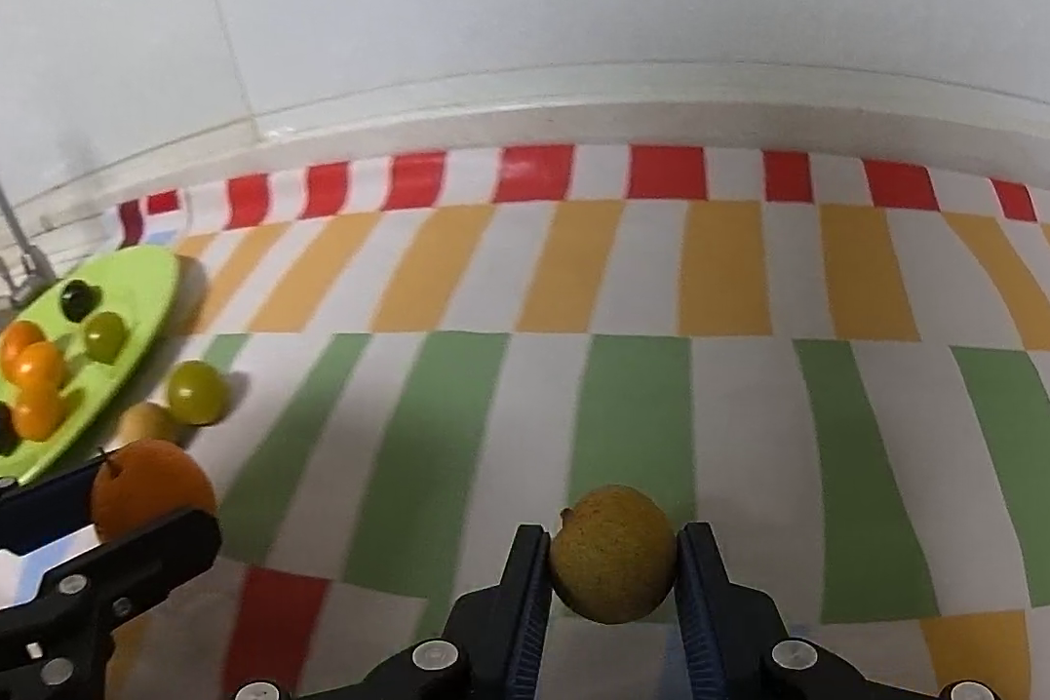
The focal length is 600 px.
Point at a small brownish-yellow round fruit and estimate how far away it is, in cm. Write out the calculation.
Pixel: (611, 552)
Endpoints: (612, 485), (612, 623)
Apparent span = 623 − 485 = 138 px
Physical span ≈ 2.6 cm
Depth = focal length × physical span / apparent span = 600 × 2.6 / 138 = 11.3 cm
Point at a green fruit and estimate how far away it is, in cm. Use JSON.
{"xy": [194, 393], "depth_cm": 20.3}
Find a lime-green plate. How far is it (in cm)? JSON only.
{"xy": [135, 279], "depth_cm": 28.7}
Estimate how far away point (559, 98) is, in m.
0.317
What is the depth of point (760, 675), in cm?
7.1
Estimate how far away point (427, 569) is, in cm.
16.6
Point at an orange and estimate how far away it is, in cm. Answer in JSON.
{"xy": [145, 482], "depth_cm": 11.7}
